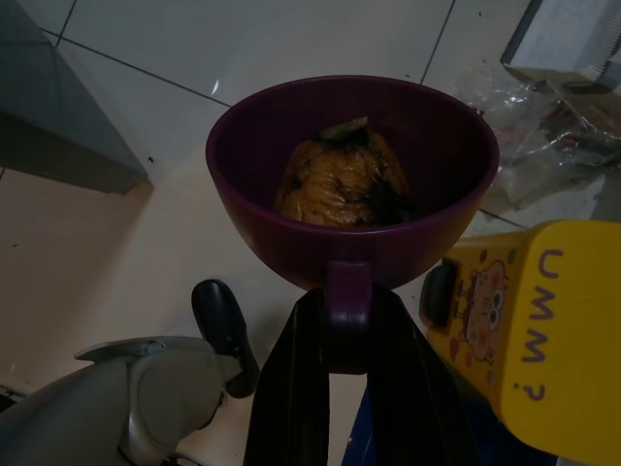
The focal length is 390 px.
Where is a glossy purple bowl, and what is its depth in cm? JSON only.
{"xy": [444, 146], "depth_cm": 14.2}
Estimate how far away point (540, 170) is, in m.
0.542
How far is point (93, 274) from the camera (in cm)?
62.7
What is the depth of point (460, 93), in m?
0.589
